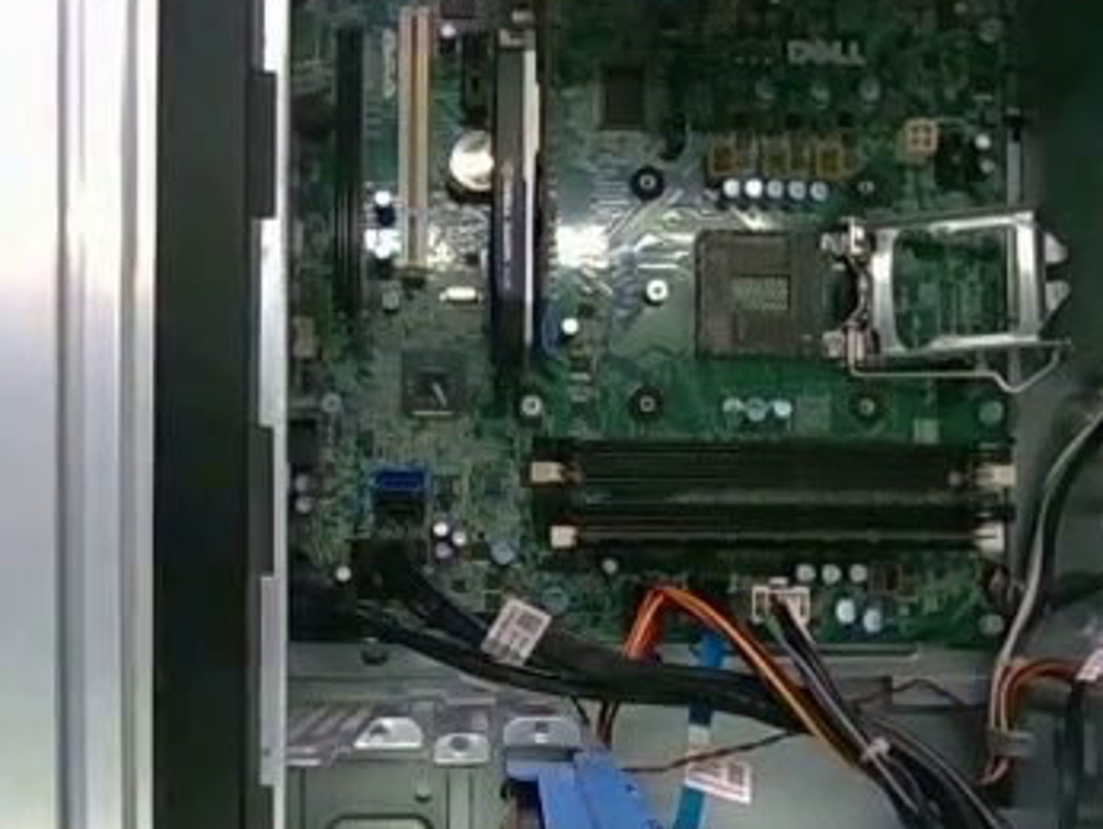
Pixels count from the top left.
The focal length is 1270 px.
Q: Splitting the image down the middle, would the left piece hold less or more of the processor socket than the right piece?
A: Less
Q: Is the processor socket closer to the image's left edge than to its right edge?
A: No
